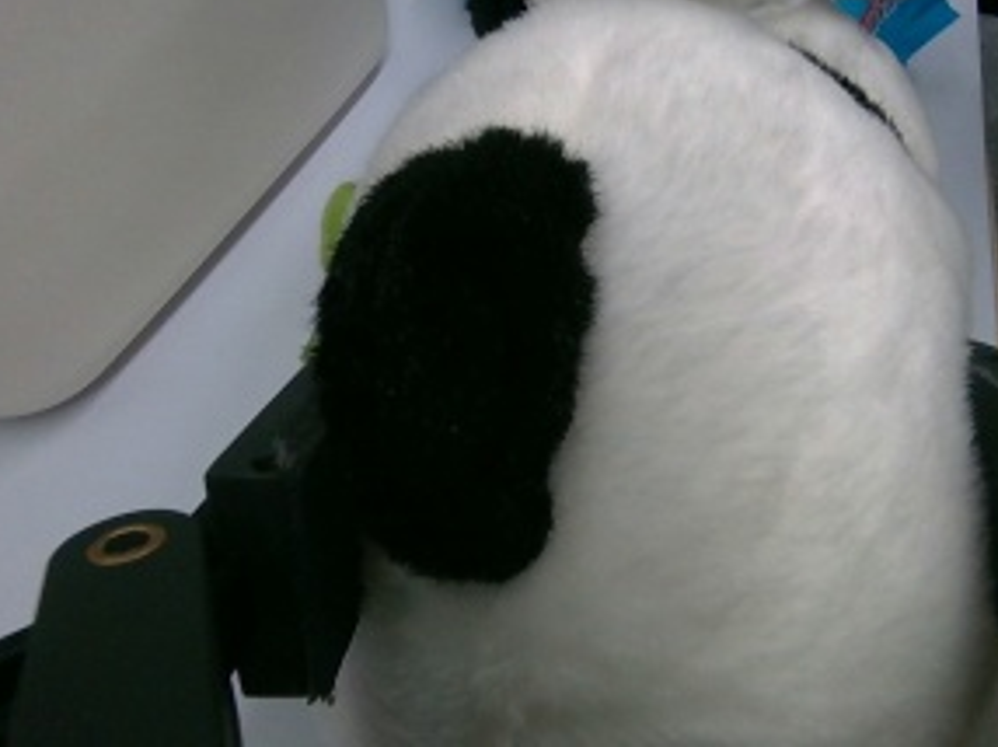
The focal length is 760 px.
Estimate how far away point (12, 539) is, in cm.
22.7
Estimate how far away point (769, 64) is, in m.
0.082
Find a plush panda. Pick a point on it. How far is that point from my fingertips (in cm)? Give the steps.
Where the fingertips would meet: at (658, 371), depth ≈ 11.2 cm
Plush panda: at (689, 382), depth ≈ 7.3 cm
Forward = object depth − fingertip depth = 7.3 − 11.2 = -3.9 cm
Right of the fingertips ≈ -0.1 cm
Down from the fingertips ≈ -0.1 cm
Total distance = √(forward² + right² + down²) = √((-3.9)² + (-0.1)² + (-0.1)²) = 3.9 cm
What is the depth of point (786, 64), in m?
0.083
